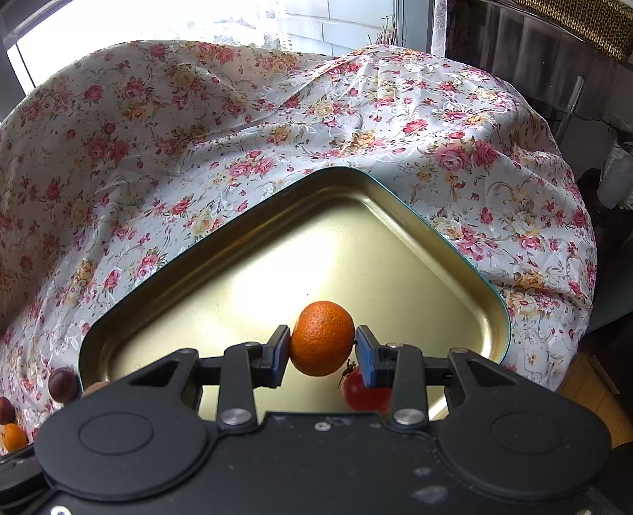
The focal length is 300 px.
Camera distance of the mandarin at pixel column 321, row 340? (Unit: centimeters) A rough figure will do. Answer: 12 cm
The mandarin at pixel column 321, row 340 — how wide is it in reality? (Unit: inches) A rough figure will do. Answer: 1 in
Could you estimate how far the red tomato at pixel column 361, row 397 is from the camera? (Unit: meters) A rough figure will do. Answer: 0.16 m
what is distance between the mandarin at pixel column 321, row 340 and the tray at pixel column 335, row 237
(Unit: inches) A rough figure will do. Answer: 5 in
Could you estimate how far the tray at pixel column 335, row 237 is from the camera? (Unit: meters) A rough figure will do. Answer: 0.24 m
